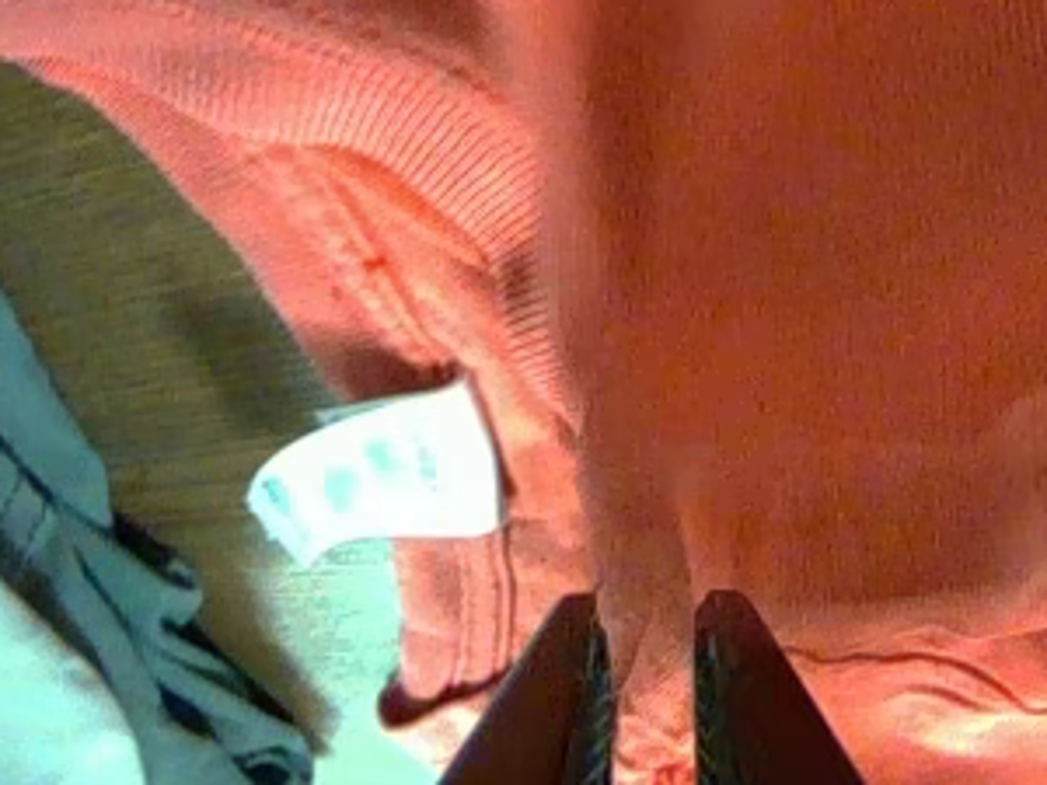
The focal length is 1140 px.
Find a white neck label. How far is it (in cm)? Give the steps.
Position in the image: (385, 469)
Edges: (250, 506), (496, 453)
Apparent size = sqrt((496 - 250)^2 + (506 - 453)^2) = 252 px
Physical size: about 3.9 cm
Depth = focal length * physical size / apparent size = 1140 * 3.9 / 252 = 17.6 cm
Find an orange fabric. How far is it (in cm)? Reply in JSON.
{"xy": [1010, 144], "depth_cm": 12.0}
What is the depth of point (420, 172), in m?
0.139
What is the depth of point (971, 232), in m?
0.125
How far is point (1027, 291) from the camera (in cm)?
12.6
